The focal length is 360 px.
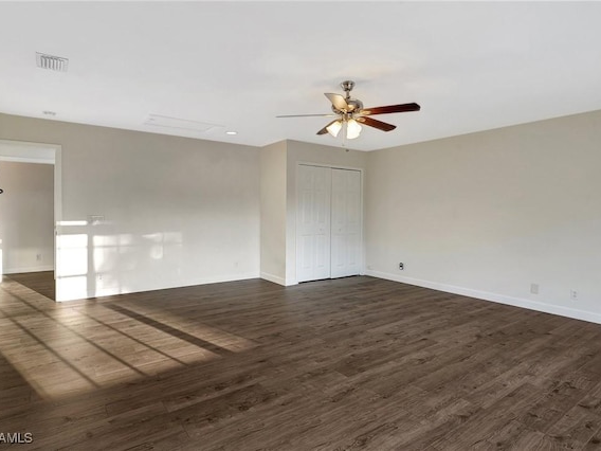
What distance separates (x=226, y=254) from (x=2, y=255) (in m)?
4.61

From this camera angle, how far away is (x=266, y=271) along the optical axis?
21.9ft

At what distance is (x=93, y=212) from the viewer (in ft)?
17.0

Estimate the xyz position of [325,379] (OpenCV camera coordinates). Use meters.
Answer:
(0.19, 1.19, 2.76)

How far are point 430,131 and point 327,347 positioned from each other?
370 centimetres

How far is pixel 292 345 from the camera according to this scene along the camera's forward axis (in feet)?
11.3

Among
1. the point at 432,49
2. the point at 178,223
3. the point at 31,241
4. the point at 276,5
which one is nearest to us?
the point at 276,5

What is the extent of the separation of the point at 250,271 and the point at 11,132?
409 cm

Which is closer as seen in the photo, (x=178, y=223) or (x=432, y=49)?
(x=432, y=49)

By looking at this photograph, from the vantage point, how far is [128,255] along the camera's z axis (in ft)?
18.0

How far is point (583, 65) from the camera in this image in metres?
2.98

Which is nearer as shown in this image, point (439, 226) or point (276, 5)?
point (276, 5)

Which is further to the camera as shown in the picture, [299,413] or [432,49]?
[432,49]

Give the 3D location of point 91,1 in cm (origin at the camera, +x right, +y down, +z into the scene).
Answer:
(-125, -134, 212)

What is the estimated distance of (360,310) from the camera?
15.4 feet

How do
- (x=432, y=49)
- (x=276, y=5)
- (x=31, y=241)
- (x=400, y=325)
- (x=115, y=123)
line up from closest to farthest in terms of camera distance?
(x=276, y=5)
(x=432, y=49)
(x=400, y=325)
(x=115, y=123)
(x=31, y=241)

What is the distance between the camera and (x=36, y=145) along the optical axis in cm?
477

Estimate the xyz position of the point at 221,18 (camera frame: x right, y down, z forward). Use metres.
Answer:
(-0.51, -1.34, 2.30)

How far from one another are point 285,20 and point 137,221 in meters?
4.24

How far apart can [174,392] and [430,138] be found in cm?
521

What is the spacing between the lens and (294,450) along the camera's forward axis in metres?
1.93

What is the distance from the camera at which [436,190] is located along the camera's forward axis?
5.98 metres

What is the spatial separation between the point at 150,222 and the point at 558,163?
5832 mm
